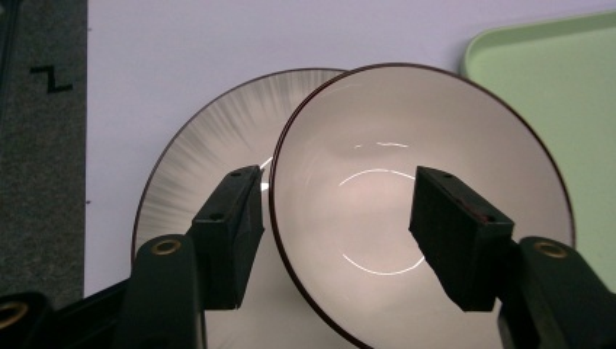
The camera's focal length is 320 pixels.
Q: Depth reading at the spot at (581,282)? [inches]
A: It's roughly 2.4 inches from the lens.
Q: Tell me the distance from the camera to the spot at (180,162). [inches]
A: Somewhere near 9.4 inches.
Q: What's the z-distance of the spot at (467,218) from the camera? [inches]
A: Around 3.1 inches.
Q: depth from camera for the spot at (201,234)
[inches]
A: Roughly 2.9 inches from the viewpoint.
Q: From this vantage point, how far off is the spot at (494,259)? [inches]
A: 3.0 inches.
